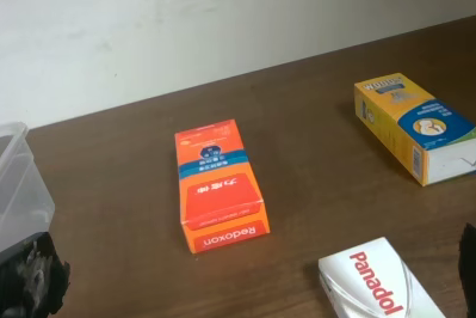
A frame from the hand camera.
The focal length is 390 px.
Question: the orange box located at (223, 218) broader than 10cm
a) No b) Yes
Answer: a

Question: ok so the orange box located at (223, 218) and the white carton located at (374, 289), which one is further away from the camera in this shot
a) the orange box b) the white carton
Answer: a

